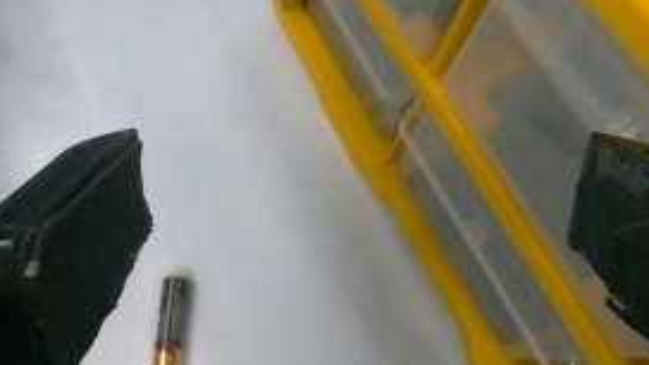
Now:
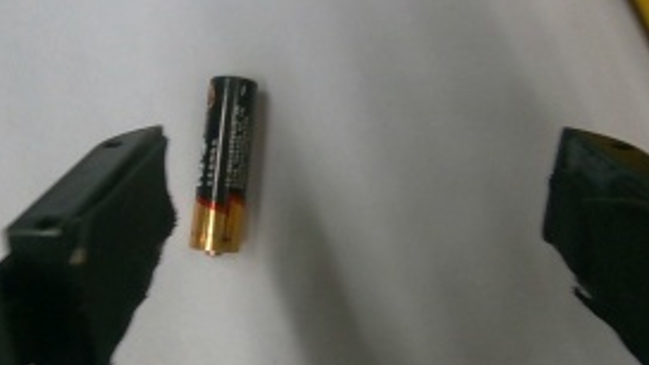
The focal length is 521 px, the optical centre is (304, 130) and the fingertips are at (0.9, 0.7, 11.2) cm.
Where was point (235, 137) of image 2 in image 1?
[175, 311]
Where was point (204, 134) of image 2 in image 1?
[159, 310]
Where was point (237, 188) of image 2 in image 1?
[177, 341]
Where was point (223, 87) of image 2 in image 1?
[169, 283]
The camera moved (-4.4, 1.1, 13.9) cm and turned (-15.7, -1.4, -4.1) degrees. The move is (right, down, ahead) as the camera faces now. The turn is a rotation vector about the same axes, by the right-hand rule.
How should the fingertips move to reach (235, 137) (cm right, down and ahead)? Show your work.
Match in image 1: (175, 311)
Lens distortion: small
With the camera's turn undone = (175, 311) rotated by (15.7, 1.4, 4.1) degrees = (188, 153)
Parallax in x = 188 - 235 = -47 px
Pixels from centre = 188 - 304 = -116 px
Depth = (focal length * move right - pixels from centre * move ahead) / parallax = (521 * (-4.4) - (-116) * 13.9) / (-47) = (-2292.4 - (-1612.4)) / (-47) = -680 / (-47) = 14.5 cm
Right of the camera = (x - centre x) * depth / focal length = (235 - 304) * 14.5 / 521 = -1.9 cm
Down from the camera = (y - centre y) * depth / focal length = (137 - 130) * 14.5 / 521 = 0.2 cm
Offset = (right, down, depth) - fingertips = (-1.9, 0.2, 14.5) - (0.9, 0.7, 11.2) = (-2.8, -0.5, 3.3) cm
Between the fingers? no
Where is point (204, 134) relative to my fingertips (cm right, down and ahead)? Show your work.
Match in image 1: (159, 310)
Lens distortion: small
With the camera's turn undone = (159, 310) rotated by (15.7, 1.4, 4.1) degrees = (173, 150)
Parallax in x = 173 - 204 = -31 px
Pixels from centre = 173 - 304 = -131 px
Depth = (focal length * move right - pixels from centre * move ahead) / parallax = (521 * (-4.4) - (-131) * 13.9) / (-31) = (-2292.4 - (-1820.9)) / (-31) = -471.5 / (-31) = 15.2 cm
Right of the camera = (x - centre x) * depth / focal length = (204 - 304) * 15.2 / 521 = -2.9 cm
Down from the camera = (y - centre y) * depth / focal length = (134 - 130) * 15.2 / 521 = 0.1 cm
Offset = (right, down, depth) - fingertips = (-2.9, 0.1, 15.2) - (0.9, 0.7, 11.2) = (-3.8, -0.6, 4.0) cm
Between the fingers? no
